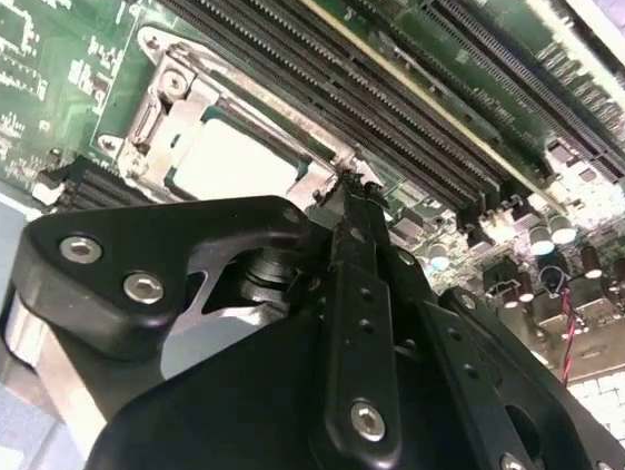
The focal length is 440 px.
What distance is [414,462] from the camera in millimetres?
66

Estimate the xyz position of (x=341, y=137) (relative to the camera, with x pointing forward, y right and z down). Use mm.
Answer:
(160, 11, -35)

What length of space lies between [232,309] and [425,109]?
0.086 m

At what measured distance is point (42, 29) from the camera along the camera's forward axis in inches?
5.85

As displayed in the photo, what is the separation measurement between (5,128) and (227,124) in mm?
105

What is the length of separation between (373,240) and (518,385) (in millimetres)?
50

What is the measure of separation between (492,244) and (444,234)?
0.092 feet

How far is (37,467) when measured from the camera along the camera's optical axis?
0.172m

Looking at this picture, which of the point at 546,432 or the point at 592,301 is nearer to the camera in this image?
the point at 546,432

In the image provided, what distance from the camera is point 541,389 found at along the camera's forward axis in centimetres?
9.2

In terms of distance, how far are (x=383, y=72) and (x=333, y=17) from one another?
1.53 inches

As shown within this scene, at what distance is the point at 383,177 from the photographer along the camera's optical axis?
6.71 inches

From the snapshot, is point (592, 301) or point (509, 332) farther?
point (592, 301)

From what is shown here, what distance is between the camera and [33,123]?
0.595 ft

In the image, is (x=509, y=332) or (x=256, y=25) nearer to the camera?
(x=509, y=332)

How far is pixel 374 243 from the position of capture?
12.1cm

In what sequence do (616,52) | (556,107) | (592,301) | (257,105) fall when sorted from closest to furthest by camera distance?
(616,52), (556,107), (257,105), (592,301)

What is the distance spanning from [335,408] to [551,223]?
0.465 ft

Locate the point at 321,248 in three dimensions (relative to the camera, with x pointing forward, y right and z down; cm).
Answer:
(11.6, 0.3, 0.4)

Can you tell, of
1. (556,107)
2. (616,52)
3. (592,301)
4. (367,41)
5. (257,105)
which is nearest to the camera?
(616,52)

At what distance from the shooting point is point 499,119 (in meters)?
0.143

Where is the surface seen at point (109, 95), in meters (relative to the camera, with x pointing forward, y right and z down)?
(0.164, -0.075, -0.052)

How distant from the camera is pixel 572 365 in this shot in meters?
0.189
